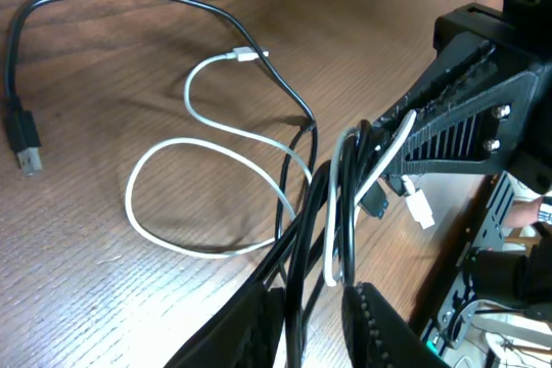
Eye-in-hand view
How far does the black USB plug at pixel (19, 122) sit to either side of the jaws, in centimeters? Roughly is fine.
left by 16 cm

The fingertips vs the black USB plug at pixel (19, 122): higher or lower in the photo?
lower

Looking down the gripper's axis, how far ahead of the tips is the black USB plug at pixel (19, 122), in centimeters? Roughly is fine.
10 cm

